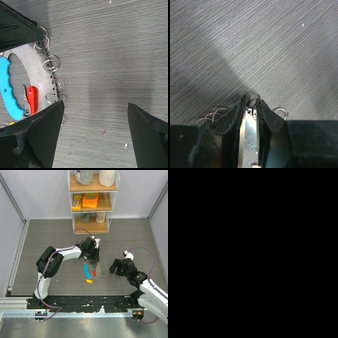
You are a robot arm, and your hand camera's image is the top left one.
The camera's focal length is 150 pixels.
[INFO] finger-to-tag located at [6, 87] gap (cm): 19.9
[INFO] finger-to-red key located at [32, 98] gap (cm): 13.9
